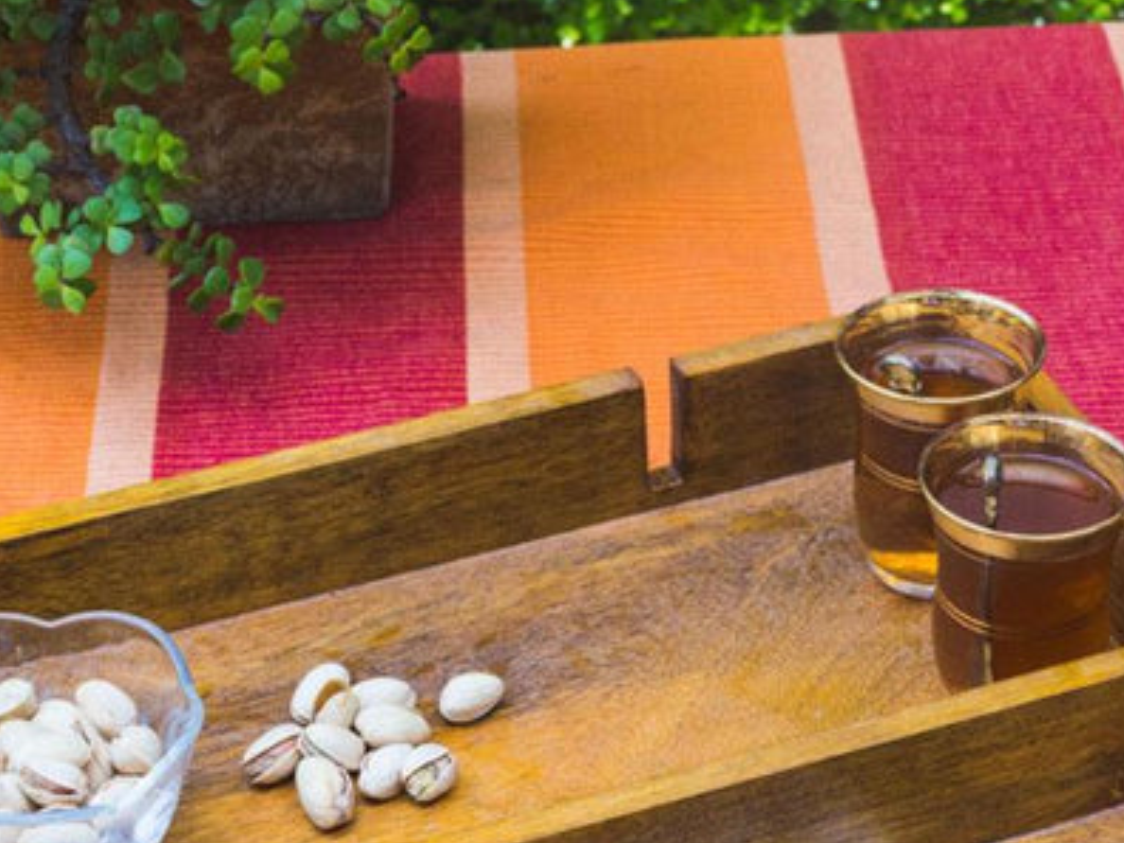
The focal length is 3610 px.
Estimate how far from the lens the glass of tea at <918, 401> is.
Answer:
105.2 centimeters.
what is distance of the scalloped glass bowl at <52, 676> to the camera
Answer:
104.9 centimeters.
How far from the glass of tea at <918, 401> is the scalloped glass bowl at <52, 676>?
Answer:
26.4 centimeters.
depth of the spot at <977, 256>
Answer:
129.4 centimeters.
